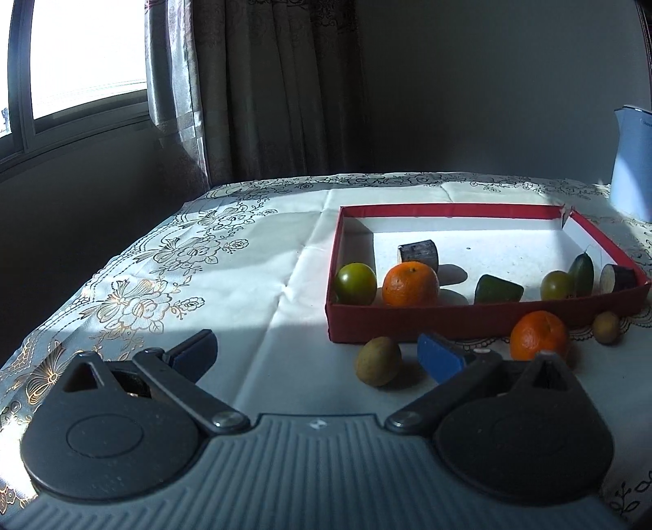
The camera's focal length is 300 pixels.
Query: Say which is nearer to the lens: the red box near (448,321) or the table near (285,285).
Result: The red box
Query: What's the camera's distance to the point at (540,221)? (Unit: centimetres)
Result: 31.9 centimetres
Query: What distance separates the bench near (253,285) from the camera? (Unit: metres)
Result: 0.285 metres
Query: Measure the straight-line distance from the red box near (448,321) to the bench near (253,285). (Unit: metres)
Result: 0.179 metres
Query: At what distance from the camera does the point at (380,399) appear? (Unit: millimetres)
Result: 163 millimetres
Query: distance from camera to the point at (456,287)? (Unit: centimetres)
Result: 24.7 centimetres
